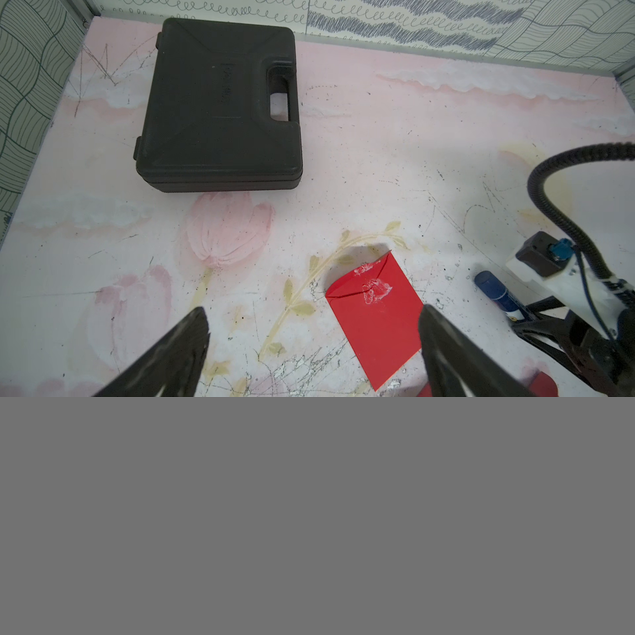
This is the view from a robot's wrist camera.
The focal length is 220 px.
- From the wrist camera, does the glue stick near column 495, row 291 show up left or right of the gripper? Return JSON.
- {"result": "right"}
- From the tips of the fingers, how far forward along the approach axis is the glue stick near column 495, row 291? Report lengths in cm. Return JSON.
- {"result_cm": 14.7}
